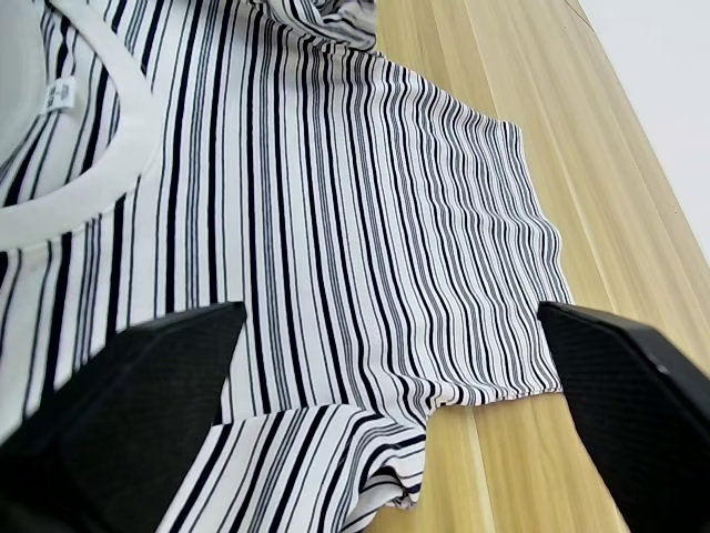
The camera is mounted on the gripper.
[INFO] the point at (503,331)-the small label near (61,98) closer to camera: the small label near (61,98)
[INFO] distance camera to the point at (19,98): 15.7 centimeters
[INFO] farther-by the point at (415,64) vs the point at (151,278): 21.2 centimeters
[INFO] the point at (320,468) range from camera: 15.2 centimeters
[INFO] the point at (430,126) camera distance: 34.5 centimeters
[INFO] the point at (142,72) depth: 19.8 centimeters
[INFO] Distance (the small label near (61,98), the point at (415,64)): 33.0 centimeters
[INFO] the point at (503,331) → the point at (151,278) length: 25.5 centimeters
